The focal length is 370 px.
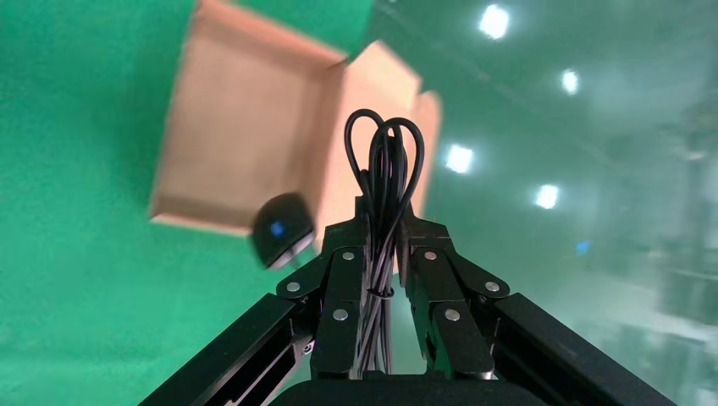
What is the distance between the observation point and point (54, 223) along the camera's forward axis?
1.124ft

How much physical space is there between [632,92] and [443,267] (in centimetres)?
103.8

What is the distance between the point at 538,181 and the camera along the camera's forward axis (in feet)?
2.349

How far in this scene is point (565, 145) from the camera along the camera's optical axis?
75.0cm

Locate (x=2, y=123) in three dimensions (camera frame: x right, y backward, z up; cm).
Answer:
(-31.2, -31.8, 7.3)

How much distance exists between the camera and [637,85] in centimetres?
88.9

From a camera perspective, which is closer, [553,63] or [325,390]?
[325,390]

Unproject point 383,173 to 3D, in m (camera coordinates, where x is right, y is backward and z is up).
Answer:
(0.008, -0.143, 0.013)

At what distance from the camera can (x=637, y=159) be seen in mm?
924

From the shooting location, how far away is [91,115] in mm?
349

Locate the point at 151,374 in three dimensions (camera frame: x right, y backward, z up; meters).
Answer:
(-0.227, -0.396, -0.181)

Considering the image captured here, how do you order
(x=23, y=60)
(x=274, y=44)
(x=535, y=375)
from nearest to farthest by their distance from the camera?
1. (x=535, y=375)
2. (x=23, y=60)
3. (x=274, y=44)

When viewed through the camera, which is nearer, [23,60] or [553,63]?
[23,60]

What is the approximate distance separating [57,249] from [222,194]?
0.157 meters

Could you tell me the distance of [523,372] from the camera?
0.291 ft

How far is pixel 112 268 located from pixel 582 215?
2.840ft

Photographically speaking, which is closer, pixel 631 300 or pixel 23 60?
pixel 23 60

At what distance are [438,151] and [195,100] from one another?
35.3cm

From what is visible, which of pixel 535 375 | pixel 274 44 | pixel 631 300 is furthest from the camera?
pixel 631 300

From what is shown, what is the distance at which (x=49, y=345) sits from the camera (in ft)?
1.148

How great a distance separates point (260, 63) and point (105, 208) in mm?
224

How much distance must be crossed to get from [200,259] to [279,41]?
267 millimetres

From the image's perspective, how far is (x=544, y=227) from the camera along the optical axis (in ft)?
2.428
